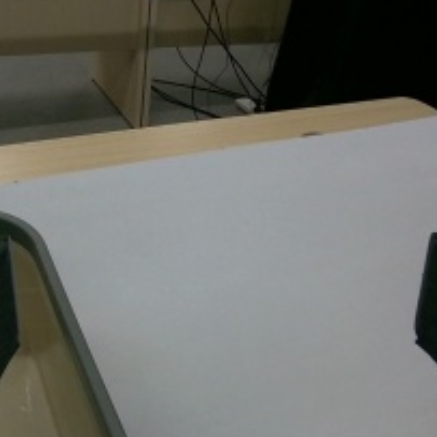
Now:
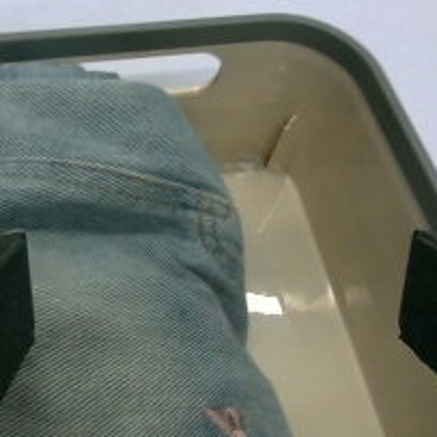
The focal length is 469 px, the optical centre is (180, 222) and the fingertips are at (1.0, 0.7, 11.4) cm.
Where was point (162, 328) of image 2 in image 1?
out of view
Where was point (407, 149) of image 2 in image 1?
[63, 318]
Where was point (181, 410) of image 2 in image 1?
out of view
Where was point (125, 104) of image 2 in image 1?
out of view
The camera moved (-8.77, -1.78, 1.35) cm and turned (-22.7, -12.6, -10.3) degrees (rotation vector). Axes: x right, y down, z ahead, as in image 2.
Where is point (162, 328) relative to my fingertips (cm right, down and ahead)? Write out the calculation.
Same point in image 1: out of view, so can't triangulate
Depth by eye: about 14.0 cm
Right of the camera = (x - centre x) * depth / focal length = (162 - 180) * 14.0 / 469 = -0.5 cm
Down from the camera = (y - centre y) * depth / focal length = (328 - 222) * 14.0 / 469 = 3.2 cm
Offset = (right, down, depth) - fingertips = (-0.5, 3.2, 14.0) - (1.0, 0.7, 11.4) = (-1.5, 2.5, 2.6) cm
Would closing now pinch that exact spot? no
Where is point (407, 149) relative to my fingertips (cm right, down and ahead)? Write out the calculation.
Same point in image 1: (63, 318)
Lens distortion: small
Without the rotation = (63, 318) rotated by (22.7, 12.6, 10.3) degrees = (171, 117)
Disparity in x = 171 - 407 = -236 px
Pixels from centre = 171 - 180 = -9 px
Depth = (focal length * move right - pixels from centre * move ahead) / disparity = (469 * (-8.77) - (-9) * 1.35) / (-236) = (-4113.13 - (-12.15)) / (-236) = -4100.98 / (-236) = 17.4 cm
Right of the camera = (x - centre x) * depth / focal length = (407 - 180) * 17.4 / 469 = 8.4 cm
Down from the camera = (y - centre y) * depth / focal length = (149 - 222) * 17.4 / 469 = -2.7 cm
Offset = (right, down, depth) - fingertips = (8.4, -2.7, 17.4) - (1.0, 0.7, 11.4) = (7.4, -3.4, 6.0) cm
Would closing now pinch that exact spot? no
